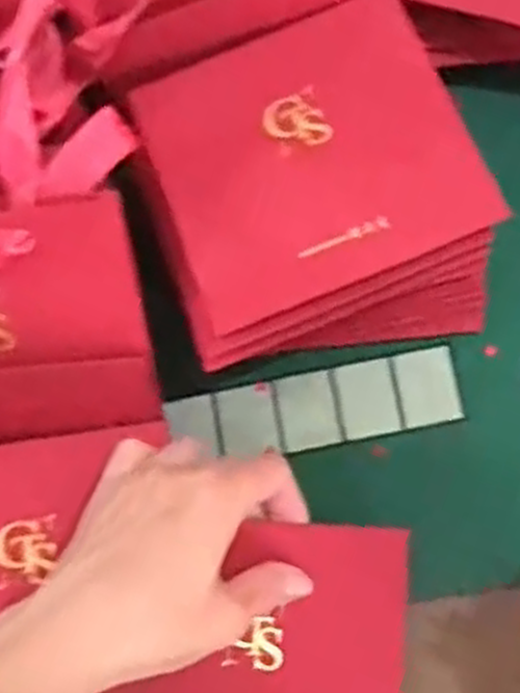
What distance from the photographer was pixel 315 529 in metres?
0.389

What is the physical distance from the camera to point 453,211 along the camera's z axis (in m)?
0.374

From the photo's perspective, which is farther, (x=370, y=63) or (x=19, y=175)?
(x=370, y=63)

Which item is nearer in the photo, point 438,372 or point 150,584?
point 150,584

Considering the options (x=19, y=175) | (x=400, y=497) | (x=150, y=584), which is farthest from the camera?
(x=400, y=497)

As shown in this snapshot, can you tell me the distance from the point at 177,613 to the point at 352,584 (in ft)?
0.350

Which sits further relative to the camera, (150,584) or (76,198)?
(76,198)

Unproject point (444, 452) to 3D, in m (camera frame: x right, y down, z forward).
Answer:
(0.092, 0.053, 0.406)

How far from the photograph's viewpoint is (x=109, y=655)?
293 mm

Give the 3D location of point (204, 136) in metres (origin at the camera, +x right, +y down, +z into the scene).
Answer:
(-0.025, -0.100, 0.417)

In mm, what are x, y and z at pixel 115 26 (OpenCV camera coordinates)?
(-64, -146, 408)

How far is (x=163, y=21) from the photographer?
417 mm

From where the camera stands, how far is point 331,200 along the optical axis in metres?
0.389

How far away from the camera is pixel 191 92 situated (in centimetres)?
42.8

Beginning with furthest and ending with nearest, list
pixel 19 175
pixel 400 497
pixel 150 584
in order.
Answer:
pixel 400 497
pixel 19 175
pixel 150 584

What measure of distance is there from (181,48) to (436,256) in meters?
0.164

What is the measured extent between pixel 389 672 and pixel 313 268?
0.189 m

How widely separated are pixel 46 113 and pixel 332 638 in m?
0.281

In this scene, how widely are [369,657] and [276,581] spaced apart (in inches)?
2.30

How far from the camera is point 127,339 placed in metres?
0.402

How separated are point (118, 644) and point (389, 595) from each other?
142 mm

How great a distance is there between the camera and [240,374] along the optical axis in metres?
0.441

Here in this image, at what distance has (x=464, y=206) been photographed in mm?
374
